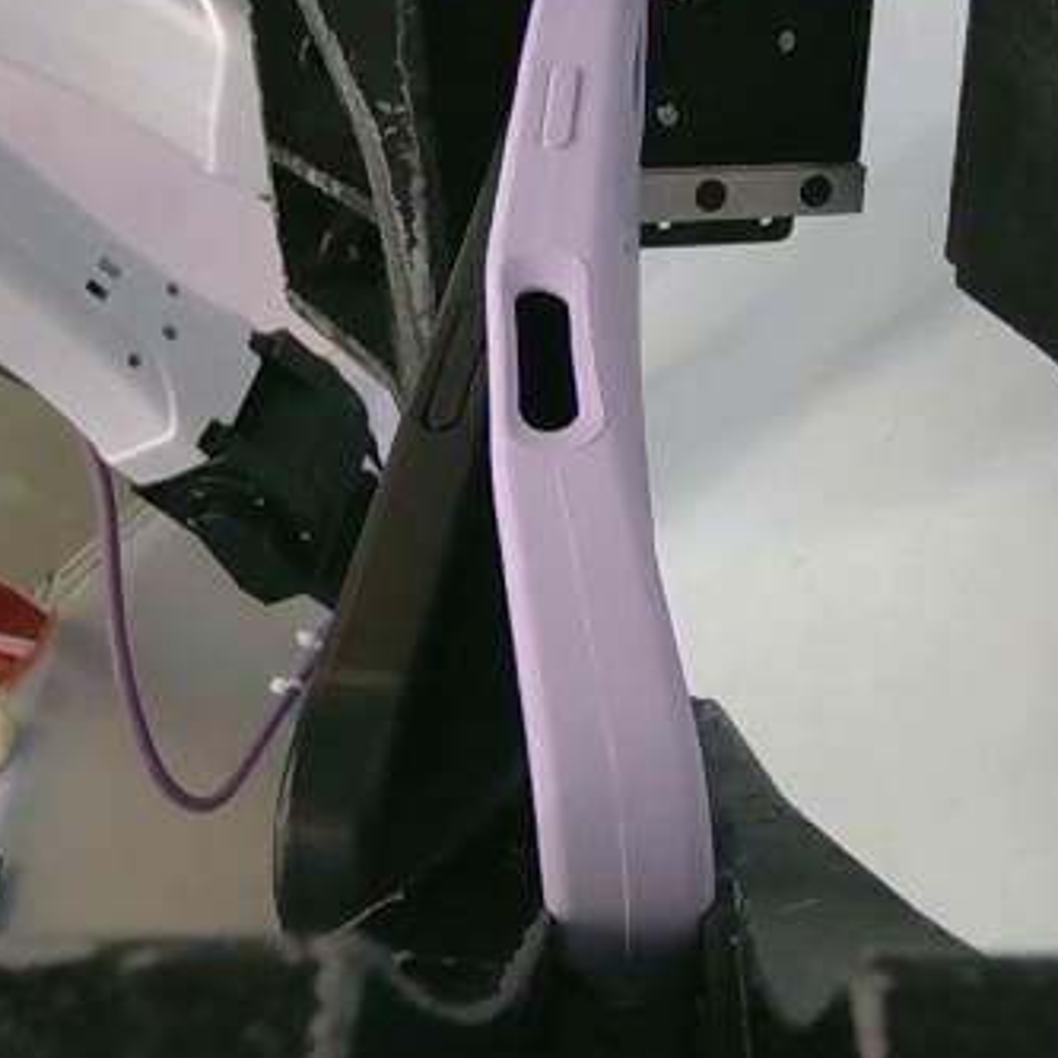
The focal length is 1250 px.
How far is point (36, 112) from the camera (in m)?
0.701
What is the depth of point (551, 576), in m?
0.101
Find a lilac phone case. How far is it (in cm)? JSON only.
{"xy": [621, 799], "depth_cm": 9.1}
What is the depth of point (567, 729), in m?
0.094
